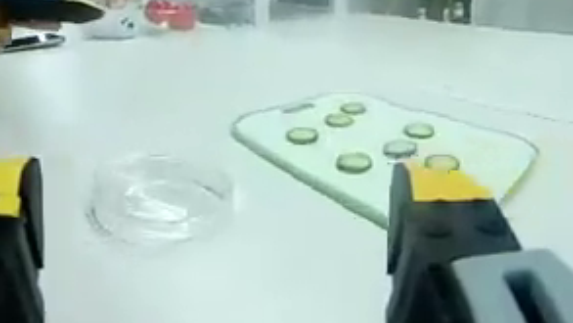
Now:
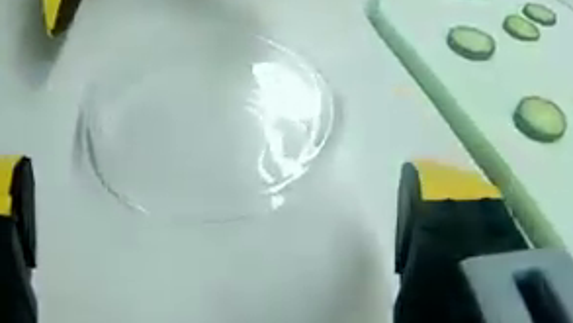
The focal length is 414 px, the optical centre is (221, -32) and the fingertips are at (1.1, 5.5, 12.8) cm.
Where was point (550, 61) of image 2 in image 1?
[360, 132]
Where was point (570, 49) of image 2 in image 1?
[376, 123]
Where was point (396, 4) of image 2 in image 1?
[248, 125]
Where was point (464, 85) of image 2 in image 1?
[300, 157]
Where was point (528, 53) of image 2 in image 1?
[344, 132]
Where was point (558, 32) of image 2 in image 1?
[367, 116]
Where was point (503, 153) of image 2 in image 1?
[335, 185]
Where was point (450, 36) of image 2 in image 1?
[288, 135]
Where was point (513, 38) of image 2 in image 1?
[332, 127]
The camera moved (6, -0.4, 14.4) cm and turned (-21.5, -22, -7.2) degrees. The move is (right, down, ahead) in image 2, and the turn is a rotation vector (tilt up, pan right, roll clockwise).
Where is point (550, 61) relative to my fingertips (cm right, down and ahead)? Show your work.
Match in image 1: (360, 132)
Lens distortion: too large to triangulate
Estimated depth ≈ 19.4 cm
Right of the camera ≈ 20.7 cm
Down from the camera ≈ 5.9 cm
Offset = (right, down, depth) − fingertips = (20.7, 5.9, 19.4) − (1.1, 5.5, 12.8) = (19.6, 0.4, 6.6) cm
Between the fingers? no
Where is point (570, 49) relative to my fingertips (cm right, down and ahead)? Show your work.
Match in image 1: (376, 123)
Lens distortion: too large to triangulate
Estimated depth ≈ 20.5 cm
Right of the camera ≈ 24.0 cm
Down from the camera ≈ 5.6 cm
Offset = (right, down, depth) − fingertips = (24.0, 5.6, 20.5) − (1.1, 5.5, 12.8) = (22.9, 0.1, 7.7) cm
Between the fingers? no
